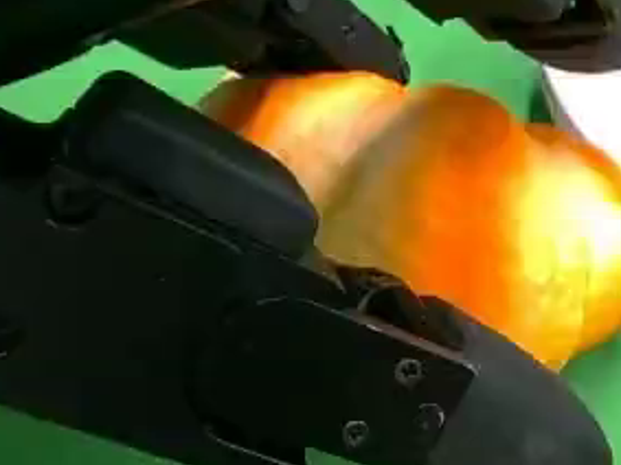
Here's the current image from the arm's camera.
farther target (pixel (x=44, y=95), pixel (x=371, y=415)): pixel (x=44, y=95)
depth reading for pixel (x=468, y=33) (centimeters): 29.5
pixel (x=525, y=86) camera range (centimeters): 27.3
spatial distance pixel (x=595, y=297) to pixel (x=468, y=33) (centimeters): 16.3
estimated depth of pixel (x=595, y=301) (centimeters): 15.4
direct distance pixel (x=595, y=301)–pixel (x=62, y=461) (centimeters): 9.5
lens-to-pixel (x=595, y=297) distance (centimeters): 15.4
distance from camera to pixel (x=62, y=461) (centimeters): 15.6
